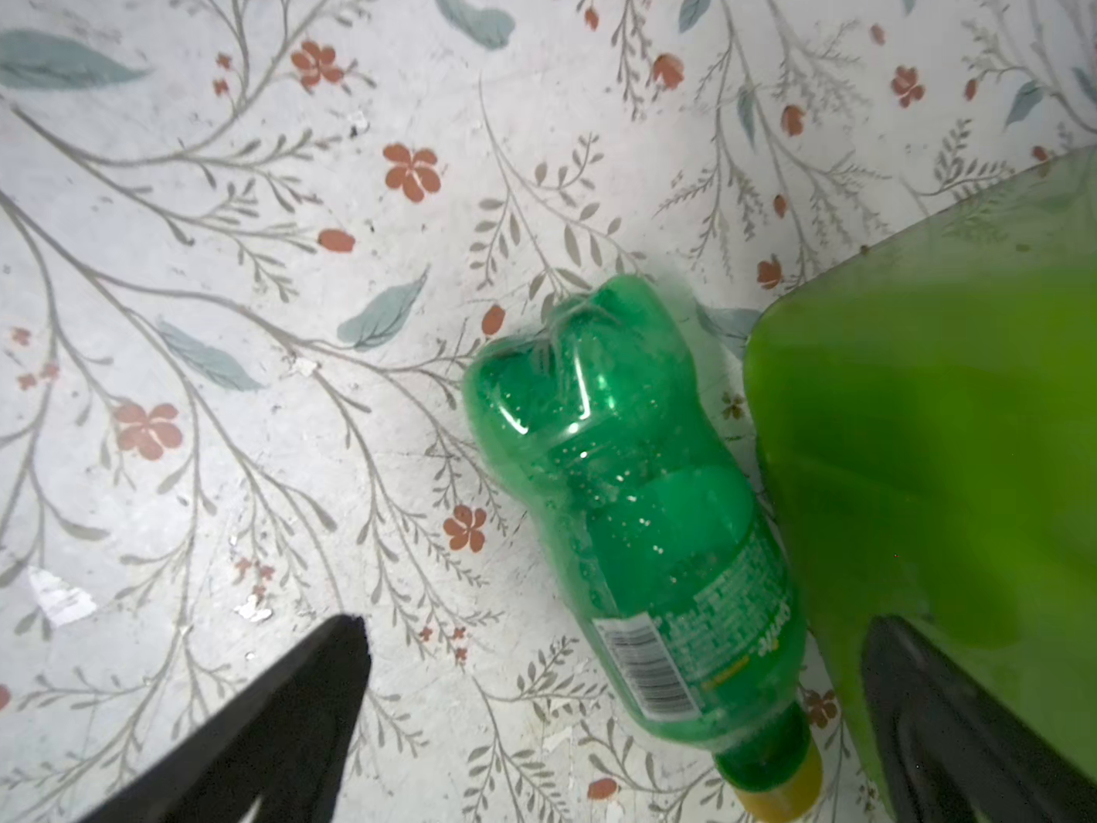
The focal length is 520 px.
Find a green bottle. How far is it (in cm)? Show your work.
Location: (624, 507)
Edges: (575, 615), (766, 515)
Size in the image = sqrt((766 - 575)^2 + (615 - 515)^2) = 216 px
True size ≈ 5.5 cm
Distance from the camera = focal length * true size / size in the image = 520 * 5.5 / 216 = 13.2 cm
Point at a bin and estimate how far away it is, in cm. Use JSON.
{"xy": [1068, 419], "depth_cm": 9.0}
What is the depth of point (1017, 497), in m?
0.100
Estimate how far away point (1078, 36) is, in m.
0.251
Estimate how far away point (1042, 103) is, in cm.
24.5
